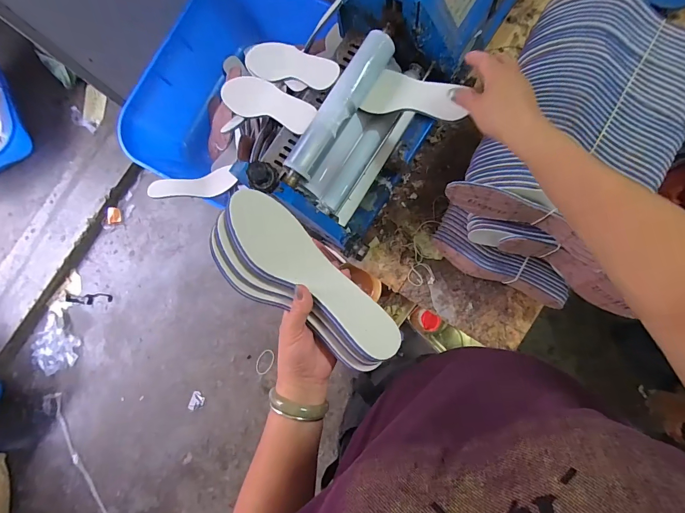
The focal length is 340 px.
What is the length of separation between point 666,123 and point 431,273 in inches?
15.50

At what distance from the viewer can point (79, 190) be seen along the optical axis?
5.062 ft

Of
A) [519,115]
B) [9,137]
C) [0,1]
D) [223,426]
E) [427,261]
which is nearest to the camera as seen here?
[519,115]

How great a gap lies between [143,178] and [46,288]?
646 mm

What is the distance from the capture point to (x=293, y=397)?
38.2 centimetres

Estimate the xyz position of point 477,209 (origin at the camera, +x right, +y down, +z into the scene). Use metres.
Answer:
(0.200, -0.069, 0.505)

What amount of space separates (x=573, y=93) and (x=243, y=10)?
3.209ft

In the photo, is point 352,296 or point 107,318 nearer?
point 352,296

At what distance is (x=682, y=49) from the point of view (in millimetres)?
467

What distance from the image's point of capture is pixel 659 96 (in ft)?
1.516

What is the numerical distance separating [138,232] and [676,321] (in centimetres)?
175.6

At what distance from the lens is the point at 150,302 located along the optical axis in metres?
1.489

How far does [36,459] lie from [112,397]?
0.434 meters

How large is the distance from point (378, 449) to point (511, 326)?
0.498 m

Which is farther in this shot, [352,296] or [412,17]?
[412,17]

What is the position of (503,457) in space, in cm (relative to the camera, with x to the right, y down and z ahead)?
(8.8, 11.0, 18.7)

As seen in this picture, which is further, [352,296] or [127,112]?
[127,112]

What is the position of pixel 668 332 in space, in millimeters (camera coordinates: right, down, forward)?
(262, 61, 275)

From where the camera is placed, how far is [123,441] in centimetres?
141.1

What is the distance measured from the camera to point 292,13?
1095 millimetres

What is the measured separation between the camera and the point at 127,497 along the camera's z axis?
53.54 inches

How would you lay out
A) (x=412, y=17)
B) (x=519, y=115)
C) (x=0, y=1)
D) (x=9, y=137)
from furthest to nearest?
(x=9, y=137) → (x=0, y=1) → (x=412, y=17) → (x=519, y=115)

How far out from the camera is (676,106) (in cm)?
45.8
